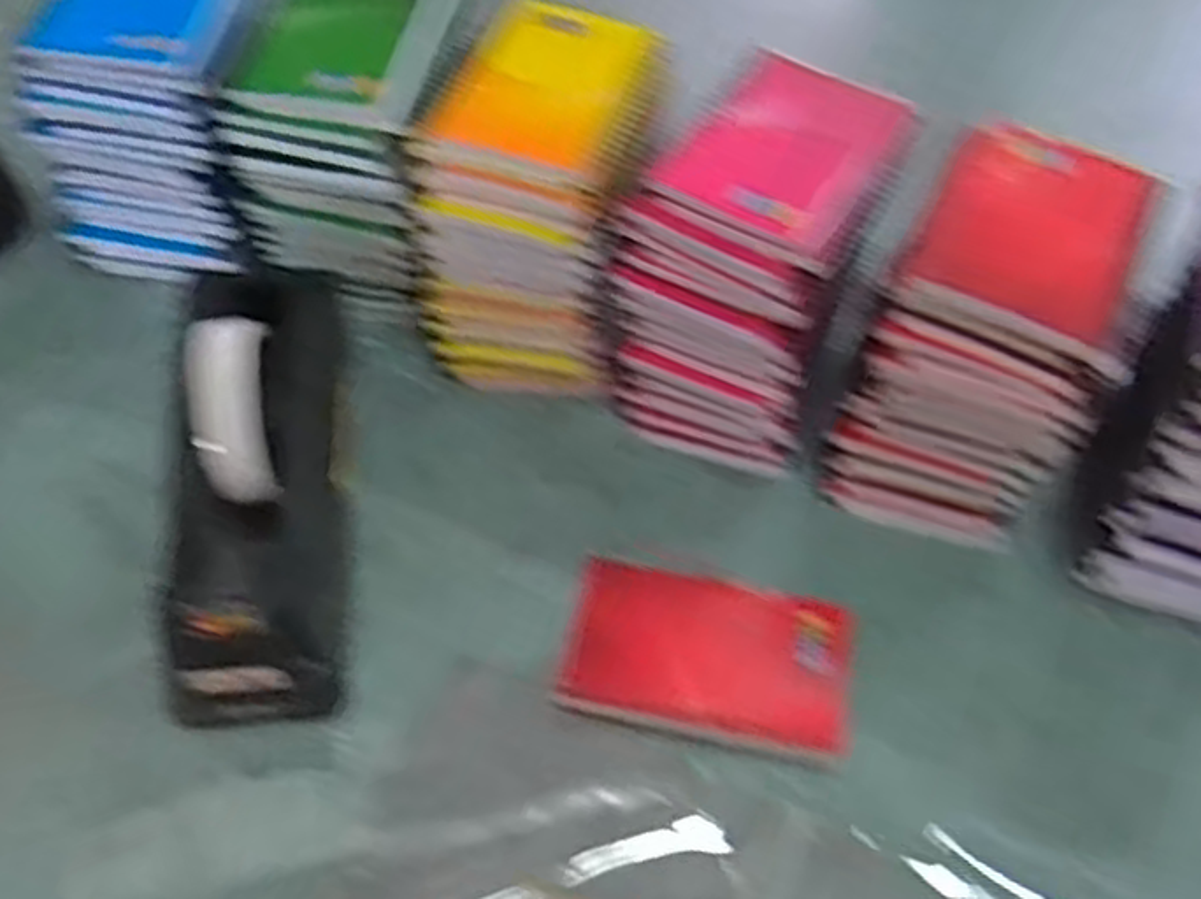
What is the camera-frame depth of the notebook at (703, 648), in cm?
53.2
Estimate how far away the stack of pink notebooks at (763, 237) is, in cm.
60.5
